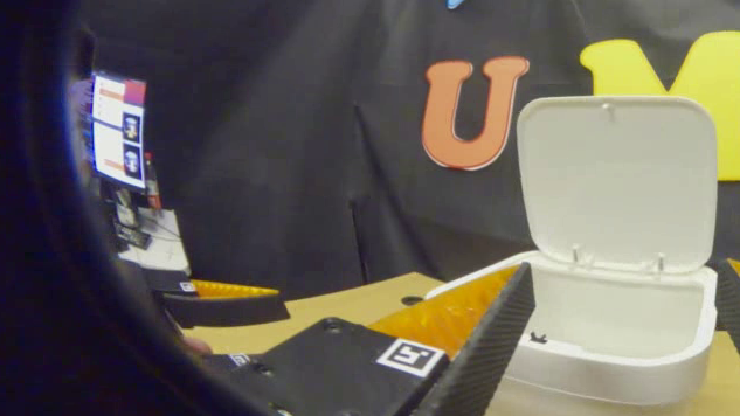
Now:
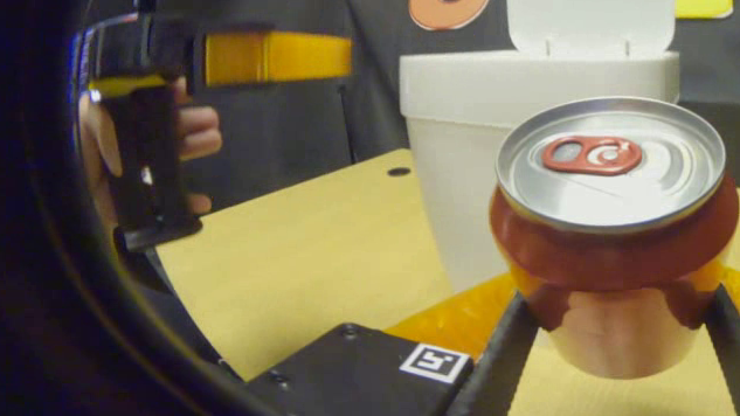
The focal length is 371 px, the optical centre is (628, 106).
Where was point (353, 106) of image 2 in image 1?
[365, 224]
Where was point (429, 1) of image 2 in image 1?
[443, 135]
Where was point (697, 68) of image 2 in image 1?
[726, 235]
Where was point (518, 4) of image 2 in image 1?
[537, 202]
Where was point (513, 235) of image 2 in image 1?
moved
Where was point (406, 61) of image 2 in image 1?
hidden
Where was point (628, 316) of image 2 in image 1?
out of view
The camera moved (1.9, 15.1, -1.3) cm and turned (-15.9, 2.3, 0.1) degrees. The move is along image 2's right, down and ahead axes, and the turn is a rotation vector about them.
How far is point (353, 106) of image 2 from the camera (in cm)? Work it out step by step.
Same point in image 1: (365, 224)
Lens distortion: too large to triangulate
Depth by eye: about 93.0 cm
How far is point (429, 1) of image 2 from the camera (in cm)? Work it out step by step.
Same point in image 1: (443, 135)
Lens distortion: too large to triangulate
Depth by eye: about 82.0 cm
